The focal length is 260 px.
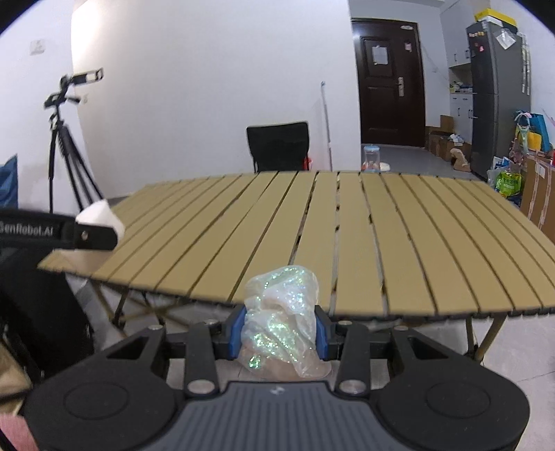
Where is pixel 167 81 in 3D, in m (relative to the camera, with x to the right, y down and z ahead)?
(-0.969, -1.463, 1.724)

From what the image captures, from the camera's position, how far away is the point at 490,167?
188.7 cm

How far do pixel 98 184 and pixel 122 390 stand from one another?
11.056ft

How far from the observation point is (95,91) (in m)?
1.847

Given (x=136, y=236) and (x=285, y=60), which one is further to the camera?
(x=285, y=60)

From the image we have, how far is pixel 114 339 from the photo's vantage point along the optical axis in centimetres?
88.3

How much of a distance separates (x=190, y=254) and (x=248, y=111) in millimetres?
1745

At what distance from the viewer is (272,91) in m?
1.653

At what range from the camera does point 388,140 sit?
362.8 centimetres

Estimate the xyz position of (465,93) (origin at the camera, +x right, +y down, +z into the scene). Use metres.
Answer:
(2.657, -2.241, 2.430)

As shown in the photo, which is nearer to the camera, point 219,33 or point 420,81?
point 219,33

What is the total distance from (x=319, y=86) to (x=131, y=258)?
1.749 metres

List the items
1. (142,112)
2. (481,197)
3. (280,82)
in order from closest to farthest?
(481,197) → (280,82) → (142,112)

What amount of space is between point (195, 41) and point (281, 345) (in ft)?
7.611

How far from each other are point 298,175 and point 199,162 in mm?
1665

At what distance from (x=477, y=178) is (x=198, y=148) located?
292.7cm

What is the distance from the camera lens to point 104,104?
6.311 feet

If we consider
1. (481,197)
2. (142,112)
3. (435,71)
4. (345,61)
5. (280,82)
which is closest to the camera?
(481,197)

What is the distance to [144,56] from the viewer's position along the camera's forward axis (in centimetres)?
159.8

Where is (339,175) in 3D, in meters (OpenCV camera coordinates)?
(0.172, -0.214, 0.697)

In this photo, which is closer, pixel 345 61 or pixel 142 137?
pixel 345 61

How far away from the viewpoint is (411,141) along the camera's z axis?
352.9 cm

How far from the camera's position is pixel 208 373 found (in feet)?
0.203
